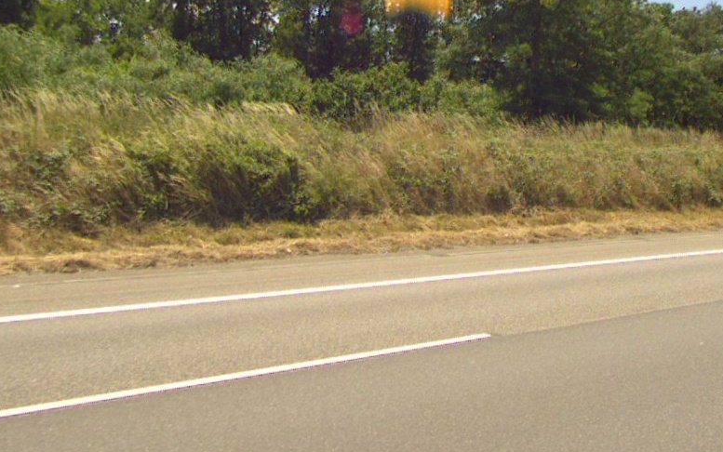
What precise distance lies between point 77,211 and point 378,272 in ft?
18.4

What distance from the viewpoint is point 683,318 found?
964 cm

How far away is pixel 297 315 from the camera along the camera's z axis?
977 centimetres

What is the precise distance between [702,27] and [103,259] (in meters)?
63.7

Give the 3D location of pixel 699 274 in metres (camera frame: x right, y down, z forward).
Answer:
(5.02, 0.70, 13.87)

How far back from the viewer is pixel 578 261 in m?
16.0

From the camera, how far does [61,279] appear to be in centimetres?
1322

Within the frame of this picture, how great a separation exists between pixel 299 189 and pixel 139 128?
11.8 feet

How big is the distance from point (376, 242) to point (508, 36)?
72.0ft

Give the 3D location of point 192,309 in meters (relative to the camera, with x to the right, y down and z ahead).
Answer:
(-1.87, 0.88, 10.19)

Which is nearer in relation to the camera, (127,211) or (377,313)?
(377,313)

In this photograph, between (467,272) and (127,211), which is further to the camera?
(127,211)

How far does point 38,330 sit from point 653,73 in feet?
183

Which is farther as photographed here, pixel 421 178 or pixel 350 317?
pixel 421 178

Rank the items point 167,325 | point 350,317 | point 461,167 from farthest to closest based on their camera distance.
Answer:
1. point 461,167
2. point 350,317
3. point 167,325

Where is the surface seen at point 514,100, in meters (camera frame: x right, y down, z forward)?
(6.38, -5.05, 38.51)

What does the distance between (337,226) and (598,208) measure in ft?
30.6

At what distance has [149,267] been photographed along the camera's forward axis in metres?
14.7

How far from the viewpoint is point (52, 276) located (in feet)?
44.2

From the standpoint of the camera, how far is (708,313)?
32.7 ft

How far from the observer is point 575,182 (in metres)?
25.7

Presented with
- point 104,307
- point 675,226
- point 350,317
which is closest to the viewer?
point 350,317

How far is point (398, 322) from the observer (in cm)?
939
